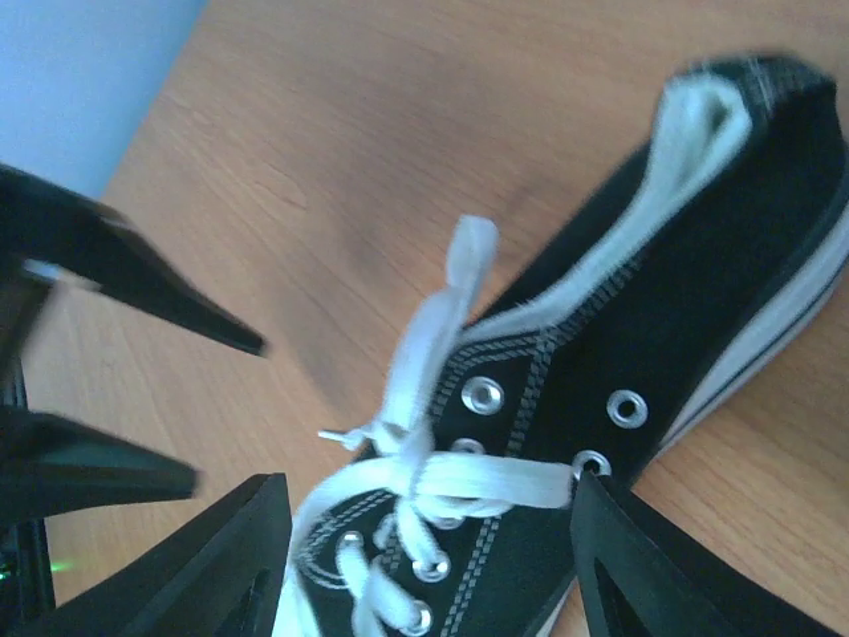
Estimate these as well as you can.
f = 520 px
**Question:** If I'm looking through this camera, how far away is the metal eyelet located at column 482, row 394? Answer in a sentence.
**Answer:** I'd estimate 135 mm.

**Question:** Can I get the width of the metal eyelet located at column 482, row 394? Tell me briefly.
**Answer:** Maybe 11 mm.

